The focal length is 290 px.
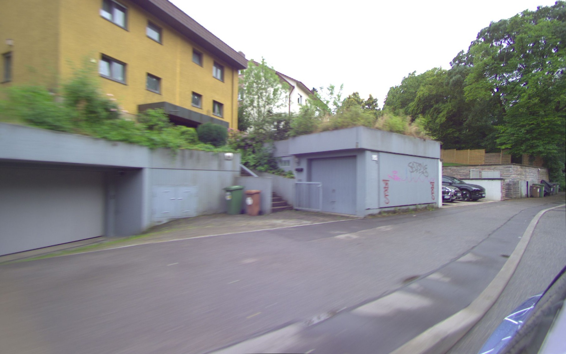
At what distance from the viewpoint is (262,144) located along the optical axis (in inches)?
580

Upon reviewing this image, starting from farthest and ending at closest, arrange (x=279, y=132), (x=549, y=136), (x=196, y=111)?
1. (x=549, y=136)
2. (x=196, y=111)
3. (x=279, y=132)

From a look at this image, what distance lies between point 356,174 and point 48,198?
32.2 feet

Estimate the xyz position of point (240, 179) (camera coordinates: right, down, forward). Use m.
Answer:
(-1.58, 0.24, 11.99)

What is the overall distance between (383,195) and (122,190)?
925 cm

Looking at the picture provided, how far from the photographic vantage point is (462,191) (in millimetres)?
16869

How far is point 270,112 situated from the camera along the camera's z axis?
1458 cm

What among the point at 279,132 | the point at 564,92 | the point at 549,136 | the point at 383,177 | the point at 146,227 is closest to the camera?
the point at 146,227

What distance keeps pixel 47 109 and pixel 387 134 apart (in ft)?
34.3

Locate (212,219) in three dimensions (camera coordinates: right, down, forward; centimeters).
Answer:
(-231, 151, 1013)

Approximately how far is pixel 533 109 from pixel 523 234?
25.7 m

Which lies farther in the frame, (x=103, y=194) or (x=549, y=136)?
(x=549, y=136)

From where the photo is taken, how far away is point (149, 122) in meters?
10.4

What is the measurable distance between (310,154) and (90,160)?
7.77 m

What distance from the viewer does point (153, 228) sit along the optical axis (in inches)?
390

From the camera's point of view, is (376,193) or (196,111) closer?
(376,193)

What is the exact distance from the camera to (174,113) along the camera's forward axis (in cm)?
1431

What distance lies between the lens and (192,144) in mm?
11194

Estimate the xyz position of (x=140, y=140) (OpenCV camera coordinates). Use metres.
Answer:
(-4.65, -1.06, 9.83)

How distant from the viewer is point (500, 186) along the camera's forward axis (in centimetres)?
1900

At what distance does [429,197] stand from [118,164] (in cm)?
1211

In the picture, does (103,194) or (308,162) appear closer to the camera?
(103,194)

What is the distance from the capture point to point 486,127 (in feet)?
116
